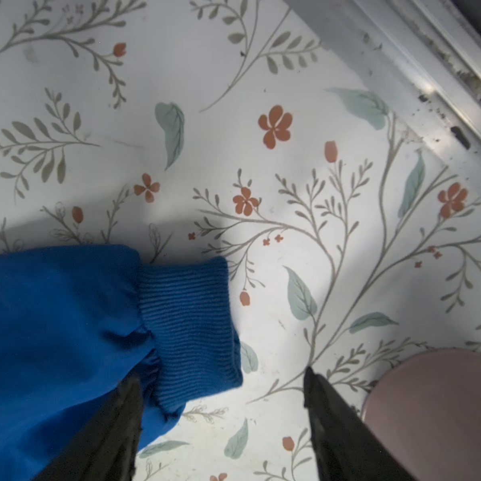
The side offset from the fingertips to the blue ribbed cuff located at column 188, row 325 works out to 2.0 centimeters to the left.
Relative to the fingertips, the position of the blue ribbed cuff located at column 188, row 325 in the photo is higher.
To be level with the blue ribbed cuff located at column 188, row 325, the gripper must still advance 3.0 centimeters.
